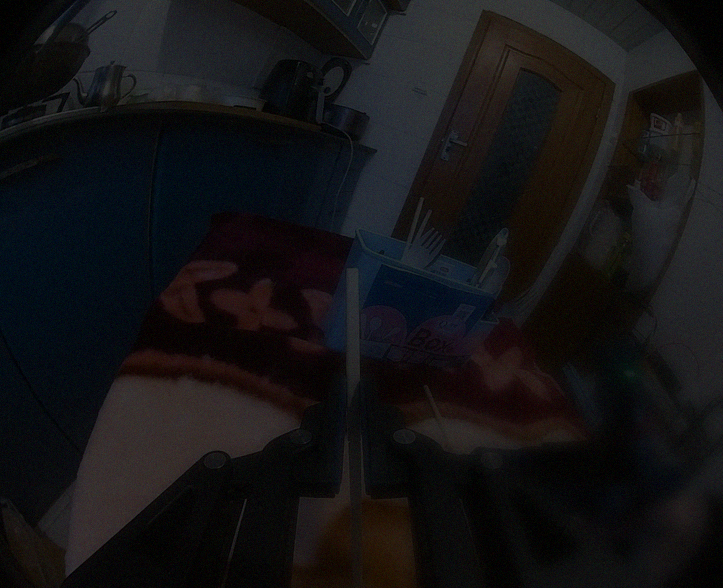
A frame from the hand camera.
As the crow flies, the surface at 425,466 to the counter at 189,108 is 586 millimetres.
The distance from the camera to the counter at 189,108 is 340 millimetres.
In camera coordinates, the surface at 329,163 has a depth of 1030 millimetres.
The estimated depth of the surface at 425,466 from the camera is 66 millimetres.
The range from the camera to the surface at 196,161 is 454 millimetres.
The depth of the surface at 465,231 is 1385 millimetres.
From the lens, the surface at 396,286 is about 234 millimetres away.
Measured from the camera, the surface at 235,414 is 184 millimetres away.
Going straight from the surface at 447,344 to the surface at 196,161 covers 579 millimetres.
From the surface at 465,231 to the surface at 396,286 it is 1339 millimetres.
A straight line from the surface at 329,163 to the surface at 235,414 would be 1082 millimetres long.
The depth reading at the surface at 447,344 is 287 millimetres.
